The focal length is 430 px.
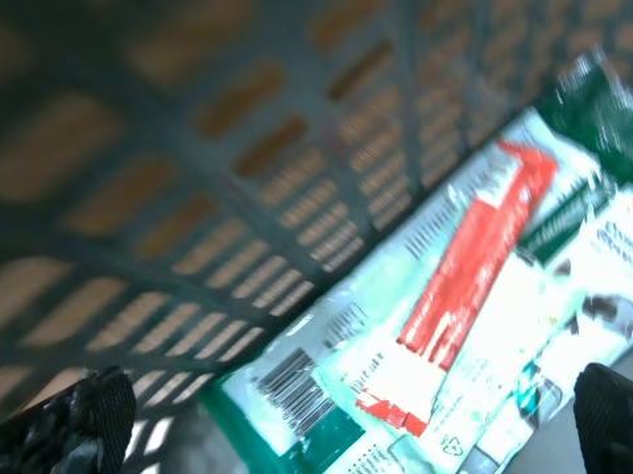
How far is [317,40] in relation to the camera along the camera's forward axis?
0.354ft

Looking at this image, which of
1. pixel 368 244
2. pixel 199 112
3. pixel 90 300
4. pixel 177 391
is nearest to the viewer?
pixel 199 112

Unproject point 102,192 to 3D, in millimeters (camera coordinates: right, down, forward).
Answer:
(-48, -10, 102)

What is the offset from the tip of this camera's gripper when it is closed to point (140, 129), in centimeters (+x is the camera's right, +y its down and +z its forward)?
(-4.6, -5.7, 0.1)

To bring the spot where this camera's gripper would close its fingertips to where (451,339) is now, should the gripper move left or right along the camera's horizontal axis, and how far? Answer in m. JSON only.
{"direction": "right", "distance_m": 0.054}

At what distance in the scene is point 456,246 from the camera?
204 millimetres

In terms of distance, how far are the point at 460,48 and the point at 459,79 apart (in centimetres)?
1.8

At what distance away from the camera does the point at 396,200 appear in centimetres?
21.9

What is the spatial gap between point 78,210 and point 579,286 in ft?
0.71

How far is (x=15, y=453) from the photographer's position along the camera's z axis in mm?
68

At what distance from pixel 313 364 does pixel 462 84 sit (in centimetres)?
15.5

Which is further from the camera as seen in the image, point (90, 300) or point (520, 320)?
point (520, 320)

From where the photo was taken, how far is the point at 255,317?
212 mm

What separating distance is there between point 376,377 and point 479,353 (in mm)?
50

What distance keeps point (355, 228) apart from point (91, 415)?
14.9 centimetres

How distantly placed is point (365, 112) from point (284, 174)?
0.116ft

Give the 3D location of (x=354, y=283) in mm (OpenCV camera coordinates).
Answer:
(21, 26, 235)

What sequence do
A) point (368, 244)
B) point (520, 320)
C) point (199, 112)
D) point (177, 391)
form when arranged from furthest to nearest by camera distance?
point (368, 244), point (177, 391), point (520, 320), point (199, 112)

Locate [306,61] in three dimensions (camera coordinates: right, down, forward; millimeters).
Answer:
(-2, -45, 111)

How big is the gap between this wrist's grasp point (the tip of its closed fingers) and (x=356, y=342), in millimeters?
120

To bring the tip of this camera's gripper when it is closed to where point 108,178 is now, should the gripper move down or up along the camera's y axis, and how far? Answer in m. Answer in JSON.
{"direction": "up", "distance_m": 0.047}

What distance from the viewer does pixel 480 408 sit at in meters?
0.19

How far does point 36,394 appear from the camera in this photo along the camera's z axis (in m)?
0.14

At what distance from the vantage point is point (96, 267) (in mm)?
119

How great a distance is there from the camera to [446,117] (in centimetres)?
18.6

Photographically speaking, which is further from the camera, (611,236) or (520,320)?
(611,236)

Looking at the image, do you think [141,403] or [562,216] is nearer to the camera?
[141,403]
